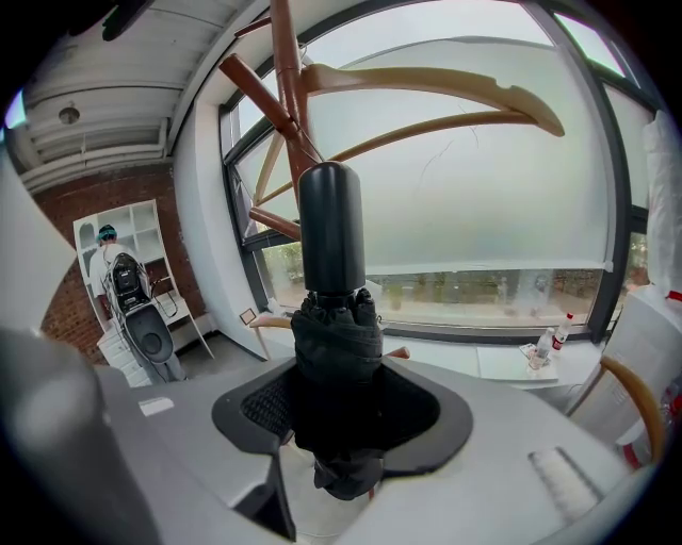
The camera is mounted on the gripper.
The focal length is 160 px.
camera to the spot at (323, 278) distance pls Close to 89 mm.
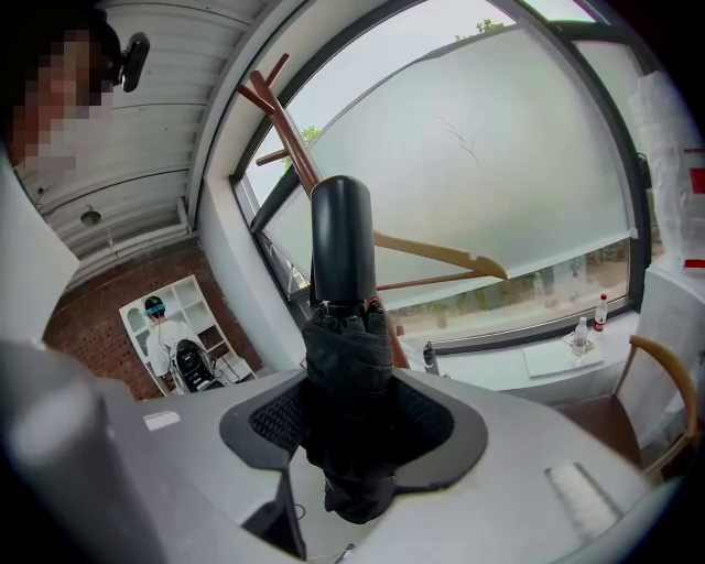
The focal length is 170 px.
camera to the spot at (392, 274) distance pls Close to 1013 mm.
